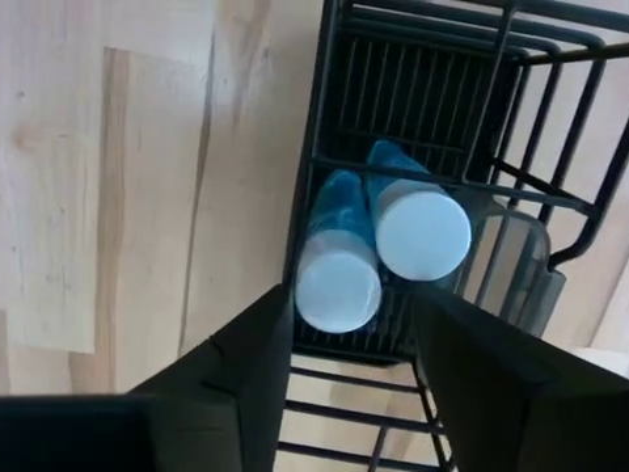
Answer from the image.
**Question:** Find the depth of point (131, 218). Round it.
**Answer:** 21 centimetres

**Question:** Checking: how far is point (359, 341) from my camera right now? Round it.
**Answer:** 23 centimetres

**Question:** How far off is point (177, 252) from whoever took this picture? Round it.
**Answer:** 22 centimetres

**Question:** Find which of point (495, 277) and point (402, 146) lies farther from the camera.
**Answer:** Point (402, 146)

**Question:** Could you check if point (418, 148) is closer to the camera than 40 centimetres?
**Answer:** Yes

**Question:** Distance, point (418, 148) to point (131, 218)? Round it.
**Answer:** 14 centimetres

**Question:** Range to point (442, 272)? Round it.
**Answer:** 11 centimetres

